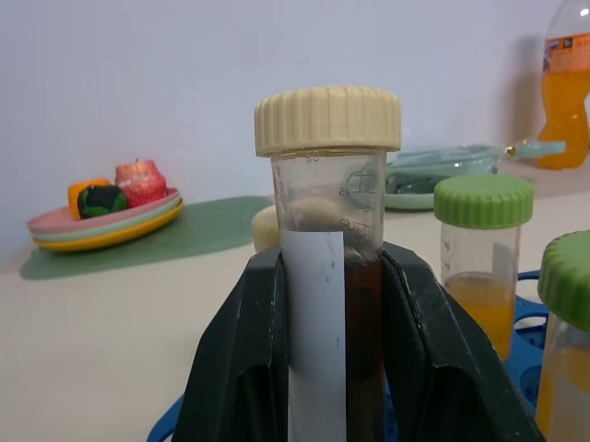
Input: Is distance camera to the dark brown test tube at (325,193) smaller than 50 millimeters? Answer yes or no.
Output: No.
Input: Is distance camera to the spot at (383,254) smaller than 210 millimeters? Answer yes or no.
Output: Yes.
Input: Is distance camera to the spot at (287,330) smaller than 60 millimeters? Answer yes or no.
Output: No.
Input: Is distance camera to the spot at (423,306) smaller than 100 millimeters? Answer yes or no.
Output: Yes.
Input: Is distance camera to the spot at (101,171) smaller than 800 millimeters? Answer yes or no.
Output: Yes.
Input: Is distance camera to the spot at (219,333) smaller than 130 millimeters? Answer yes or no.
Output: Yes.
